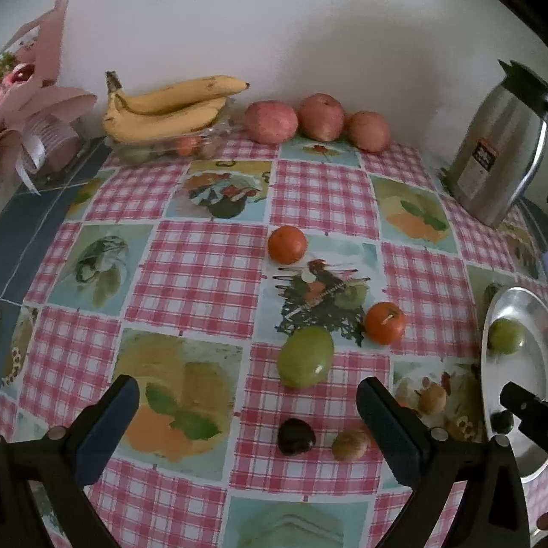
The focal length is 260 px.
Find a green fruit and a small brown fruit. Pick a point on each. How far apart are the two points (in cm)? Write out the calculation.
Green fruit: at (303, 364), depth ~ 17.3 cm
Small brown fruit: at (348, 447), depth ~ 15.5 cm
Difference in the image plane ~ 6.9 cm
Depth difference = 17.3 - 15.5 = 1.8 cm
Straight-line distance = sqrt(difference in the image plane**2 + depth difference**2) = sqrt(6.9**2 + 1.8**2) = 7.1 cm
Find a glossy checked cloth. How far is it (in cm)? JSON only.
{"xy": [194, 270], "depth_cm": 24.8}
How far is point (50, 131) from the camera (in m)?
0.253
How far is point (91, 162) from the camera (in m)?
0.366
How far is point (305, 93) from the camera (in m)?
0.313
